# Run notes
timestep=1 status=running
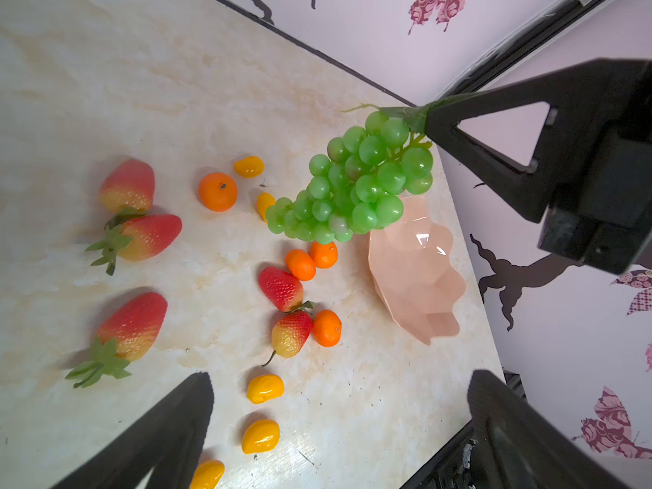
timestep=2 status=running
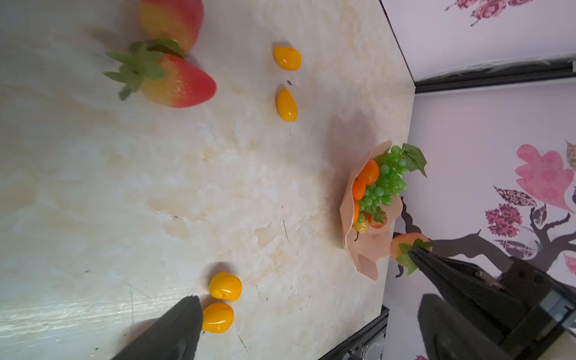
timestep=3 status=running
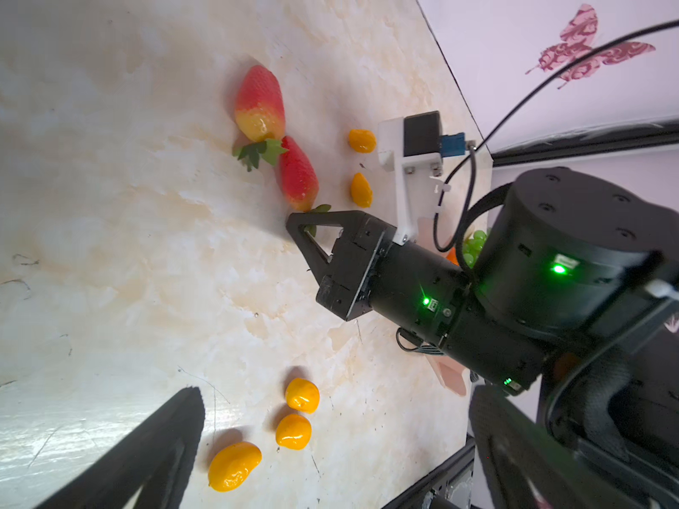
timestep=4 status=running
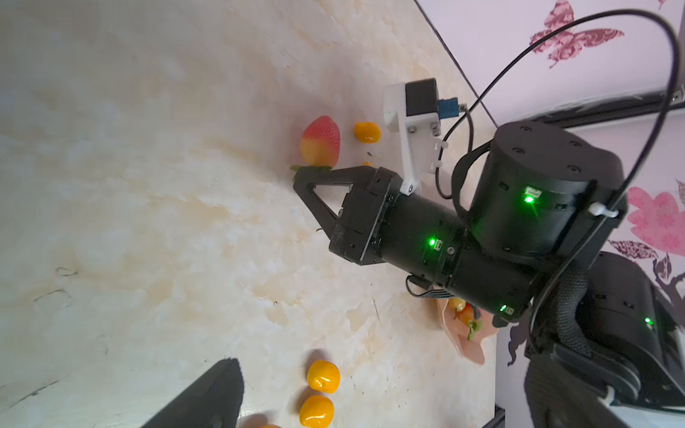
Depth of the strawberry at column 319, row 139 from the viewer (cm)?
28.3 cm

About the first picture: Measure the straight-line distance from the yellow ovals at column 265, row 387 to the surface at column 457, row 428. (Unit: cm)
40.0 cm

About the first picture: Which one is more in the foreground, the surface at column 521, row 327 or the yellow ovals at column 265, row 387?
the yellow ovals at column 265, row 387

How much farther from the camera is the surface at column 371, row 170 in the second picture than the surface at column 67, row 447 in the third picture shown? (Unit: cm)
23.7 cm

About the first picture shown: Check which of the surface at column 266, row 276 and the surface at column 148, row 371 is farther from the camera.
the surface at column 266, row 276

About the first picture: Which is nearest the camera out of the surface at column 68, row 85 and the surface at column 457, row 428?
the surface at column 68, row 85

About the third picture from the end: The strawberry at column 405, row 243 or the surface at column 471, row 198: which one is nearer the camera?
the strawberry at column 405, row 243

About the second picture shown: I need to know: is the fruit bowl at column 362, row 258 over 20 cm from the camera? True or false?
true

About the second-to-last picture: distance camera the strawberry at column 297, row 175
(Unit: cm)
23.4 cm

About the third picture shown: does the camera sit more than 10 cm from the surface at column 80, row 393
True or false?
true

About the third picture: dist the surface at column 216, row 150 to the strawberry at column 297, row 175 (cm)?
6.4 cm

